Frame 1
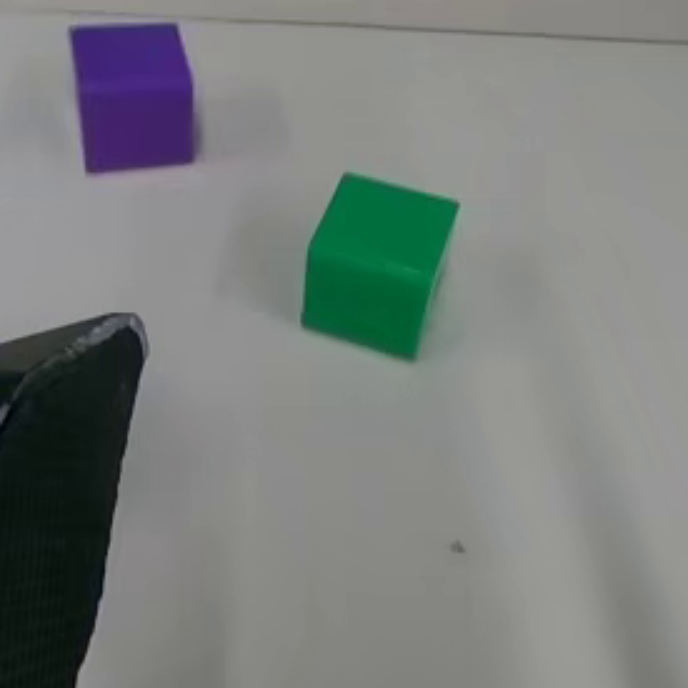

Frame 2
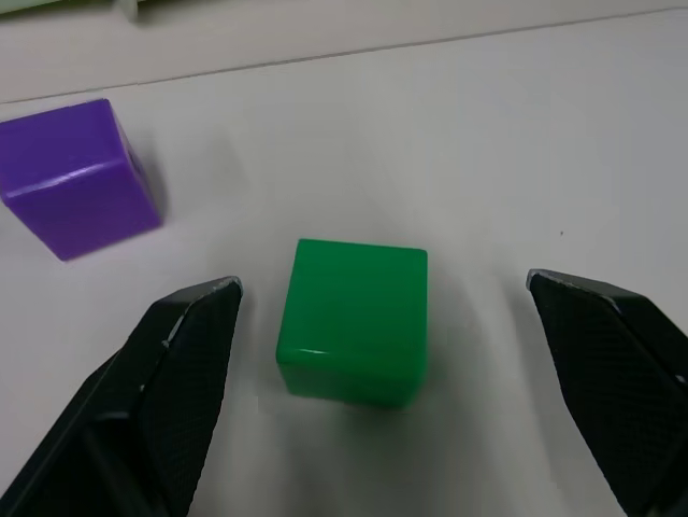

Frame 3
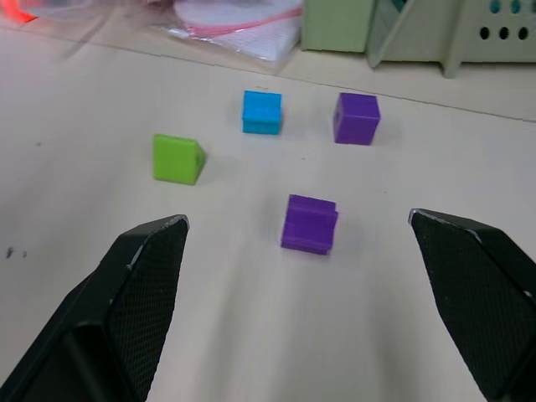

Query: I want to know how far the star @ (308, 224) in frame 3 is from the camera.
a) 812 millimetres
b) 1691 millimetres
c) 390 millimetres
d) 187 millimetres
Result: d) 187 millimetres
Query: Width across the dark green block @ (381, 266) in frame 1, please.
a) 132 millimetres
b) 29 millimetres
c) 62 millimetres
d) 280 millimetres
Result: b) 29 millimetres
